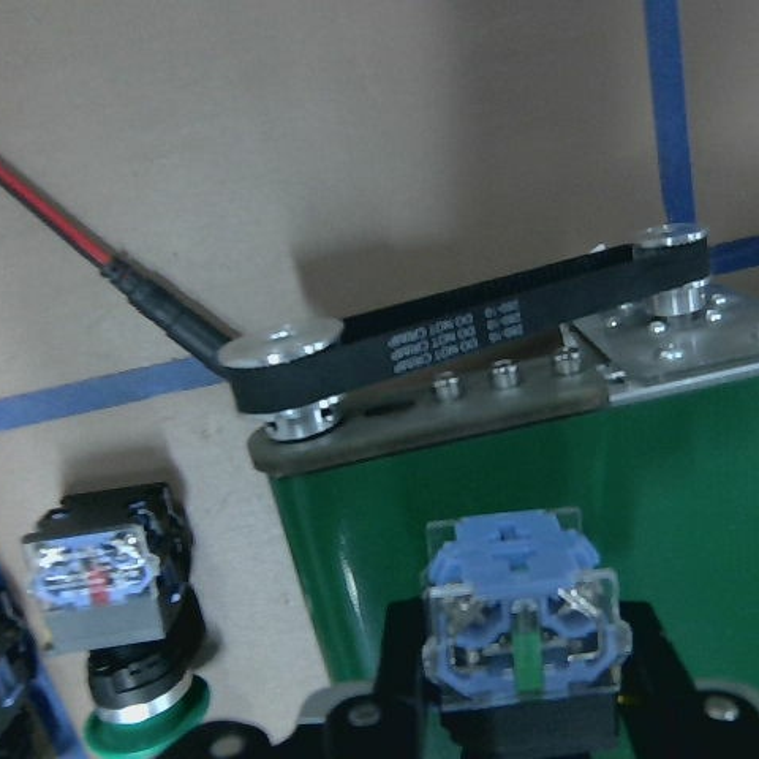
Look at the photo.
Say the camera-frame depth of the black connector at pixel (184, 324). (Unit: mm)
The black connector at pixel (184, 324) sits about 212mm away.
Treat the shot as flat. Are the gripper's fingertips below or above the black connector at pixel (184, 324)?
In the shot, the gripper's fingertips are below the black connector at pixel (184, 324).
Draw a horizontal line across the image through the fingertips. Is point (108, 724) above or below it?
In the image, point (108, 724) is below the fingertips.
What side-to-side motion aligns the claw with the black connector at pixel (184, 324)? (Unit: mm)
Around 93mm to the left.
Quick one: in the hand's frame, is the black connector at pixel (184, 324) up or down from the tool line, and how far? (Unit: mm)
68mm up.
